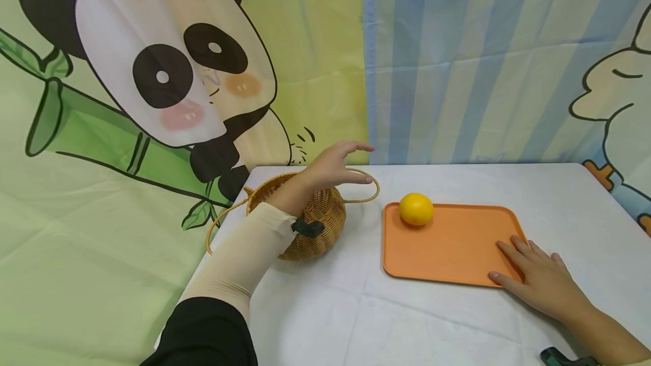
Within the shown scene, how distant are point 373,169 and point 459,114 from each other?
0.285m

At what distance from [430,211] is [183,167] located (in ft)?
2.052

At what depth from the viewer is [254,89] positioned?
642mm

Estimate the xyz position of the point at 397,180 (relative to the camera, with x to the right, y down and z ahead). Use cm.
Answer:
(20.7, -1.0, 70.6)

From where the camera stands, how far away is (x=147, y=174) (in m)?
0.505

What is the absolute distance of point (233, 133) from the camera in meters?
0.733

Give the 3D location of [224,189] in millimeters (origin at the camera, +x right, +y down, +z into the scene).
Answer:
(-321, 20, 742)

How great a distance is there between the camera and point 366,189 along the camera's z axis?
28.14 inches

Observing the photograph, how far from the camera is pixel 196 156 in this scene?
655 mm

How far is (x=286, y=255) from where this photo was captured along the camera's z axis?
1.658 feet

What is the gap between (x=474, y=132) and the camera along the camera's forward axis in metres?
0.669

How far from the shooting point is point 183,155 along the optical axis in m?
0.614

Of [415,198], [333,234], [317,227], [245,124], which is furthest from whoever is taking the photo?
[245,124]

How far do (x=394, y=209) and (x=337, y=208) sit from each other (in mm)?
196

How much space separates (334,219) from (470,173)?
443 mm

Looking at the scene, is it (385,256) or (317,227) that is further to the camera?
(385,256)

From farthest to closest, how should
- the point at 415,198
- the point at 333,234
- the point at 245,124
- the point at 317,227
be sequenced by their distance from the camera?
the point at 245,124, the point at 415,198, the point at 333,234, the point at 317,227

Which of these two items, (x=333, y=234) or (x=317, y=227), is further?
(x=333, y=234)

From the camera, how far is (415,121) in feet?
2.089

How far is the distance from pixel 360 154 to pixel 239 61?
444 millimetres

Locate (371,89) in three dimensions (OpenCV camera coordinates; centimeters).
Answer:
(10.8, -25.9, 58.9)

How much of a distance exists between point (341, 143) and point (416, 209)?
0.844ft

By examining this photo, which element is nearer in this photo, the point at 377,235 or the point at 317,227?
the point at 317,227
